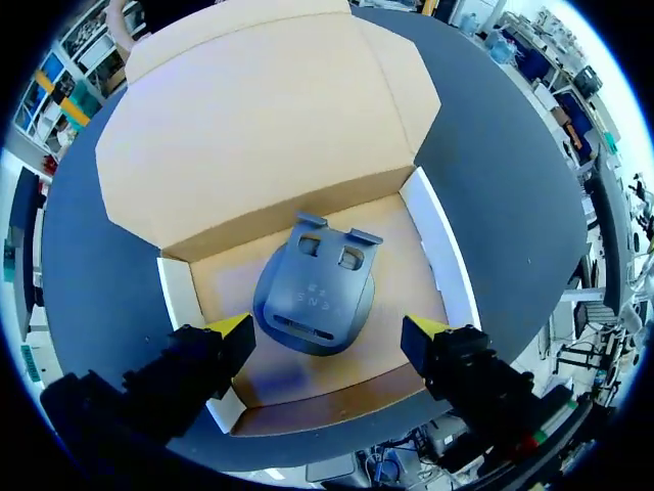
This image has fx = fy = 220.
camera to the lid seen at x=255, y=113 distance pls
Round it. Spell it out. Ten centimetres
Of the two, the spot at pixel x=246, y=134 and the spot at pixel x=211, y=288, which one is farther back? The spot at pixel x=211, y=288
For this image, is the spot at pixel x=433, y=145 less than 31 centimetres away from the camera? Yes
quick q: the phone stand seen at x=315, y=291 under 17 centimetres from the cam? Yes
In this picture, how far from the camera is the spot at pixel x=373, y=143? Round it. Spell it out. Twelve centimetres
